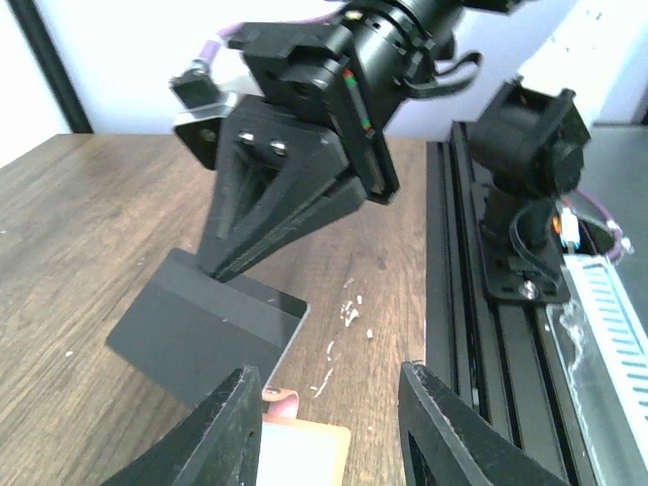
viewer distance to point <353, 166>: 181 mm
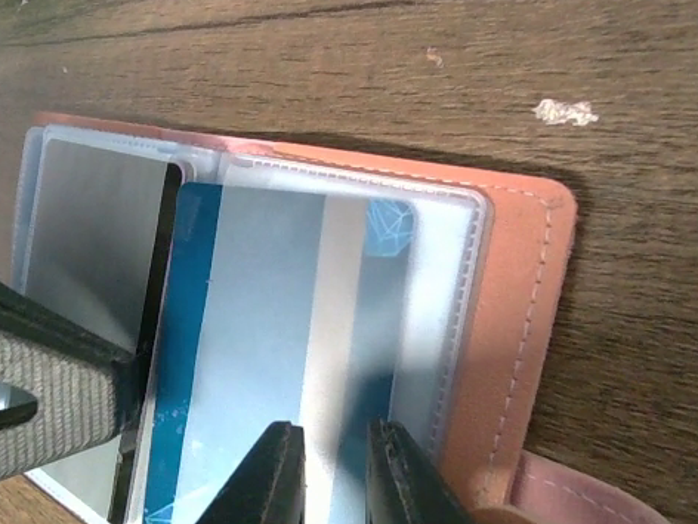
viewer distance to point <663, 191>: 81 mm
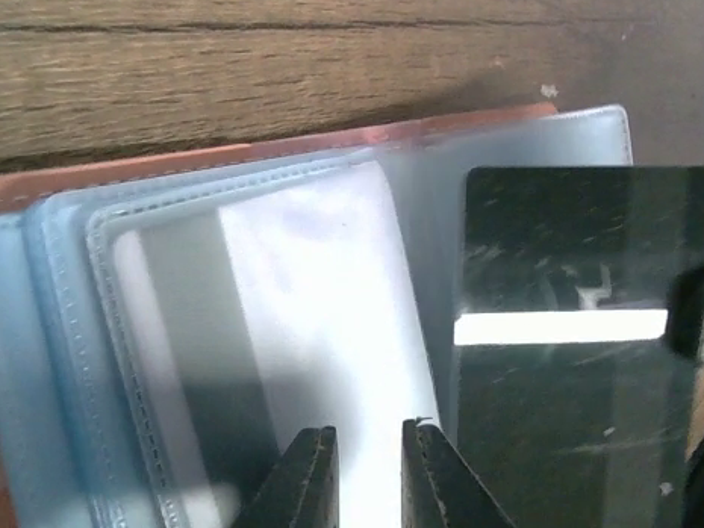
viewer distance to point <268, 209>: 91 mm
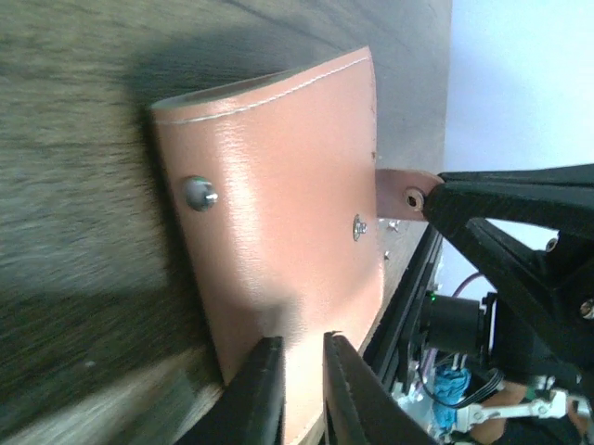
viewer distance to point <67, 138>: 56 mm
